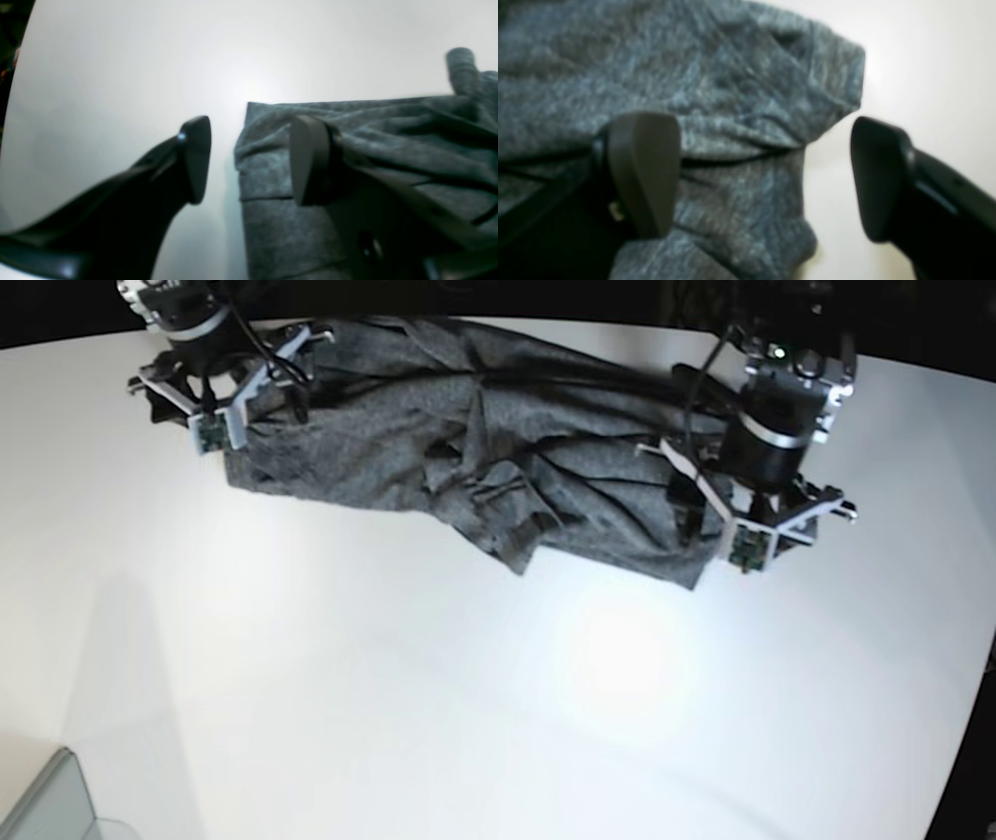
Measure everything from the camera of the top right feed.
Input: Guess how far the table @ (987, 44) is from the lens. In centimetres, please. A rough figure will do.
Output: 16 centimetres
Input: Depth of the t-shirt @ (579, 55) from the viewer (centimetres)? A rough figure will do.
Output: 15 centimetres
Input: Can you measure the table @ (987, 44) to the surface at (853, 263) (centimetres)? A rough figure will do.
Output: 14 centimetres
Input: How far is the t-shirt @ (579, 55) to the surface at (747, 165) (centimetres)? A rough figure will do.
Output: 10 centimetres
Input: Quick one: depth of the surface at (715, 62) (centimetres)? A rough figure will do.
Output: 15 centimetres
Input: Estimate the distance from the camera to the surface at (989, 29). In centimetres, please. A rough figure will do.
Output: 16 centimetres
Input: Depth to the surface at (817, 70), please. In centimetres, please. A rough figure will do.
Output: 15 centimetres
